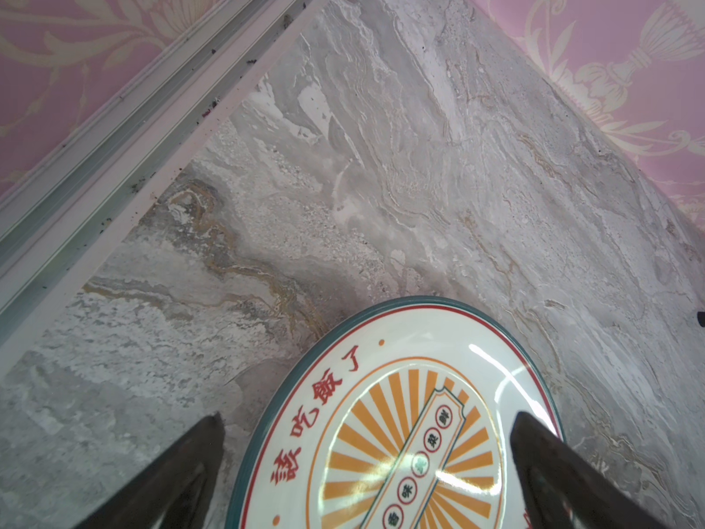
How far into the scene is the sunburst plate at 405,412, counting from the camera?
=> It's about 17.5 cm away.
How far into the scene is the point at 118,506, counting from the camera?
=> It's about 6.3 cm away.
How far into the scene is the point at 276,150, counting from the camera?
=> It's about 18.5 cm away.
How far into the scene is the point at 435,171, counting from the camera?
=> It's about 22.5 cm away.
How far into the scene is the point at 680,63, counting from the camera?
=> It's about 26.8 cm away.
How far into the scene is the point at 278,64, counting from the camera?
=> It's about 19.7 cm away.
